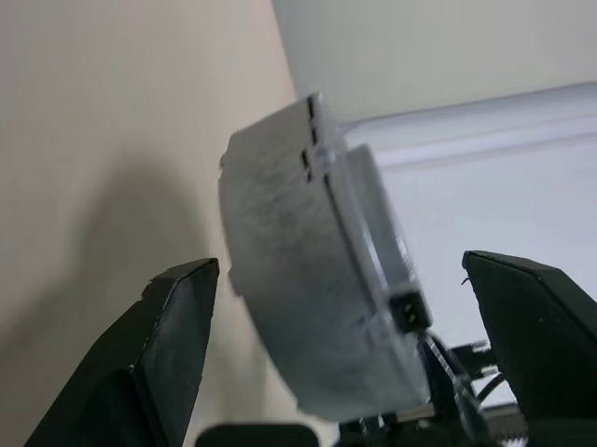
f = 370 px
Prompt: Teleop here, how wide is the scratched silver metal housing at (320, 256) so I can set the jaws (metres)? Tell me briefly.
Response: The breadth of the scratched silver metal housing at (320, 256) is about 0.044 metres.

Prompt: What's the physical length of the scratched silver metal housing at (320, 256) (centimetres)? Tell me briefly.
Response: Lengthwise, the scratched silver metal housing at (320, 256) comes in at around 8.7 centimetres.

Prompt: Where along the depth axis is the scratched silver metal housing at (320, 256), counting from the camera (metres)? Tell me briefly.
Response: The range from the camera to the scratched silver metal housing at (320, 256) is 0.089 metres.

